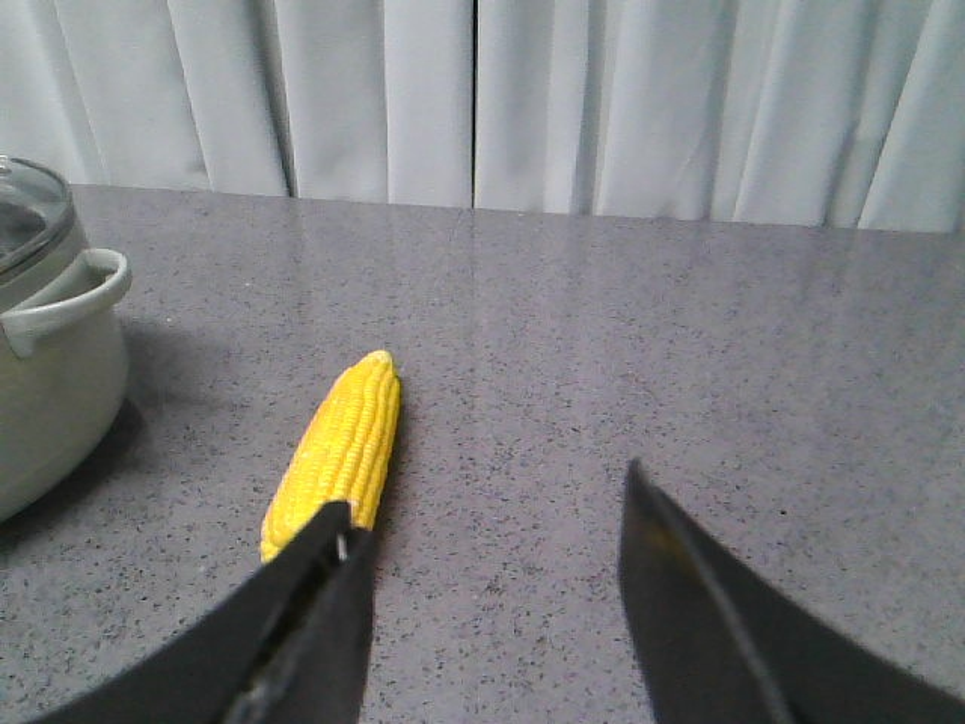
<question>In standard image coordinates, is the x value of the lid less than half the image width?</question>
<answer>yes</answer>
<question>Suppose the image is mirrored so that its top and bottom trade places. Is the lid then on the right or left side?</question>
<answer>left</answer>
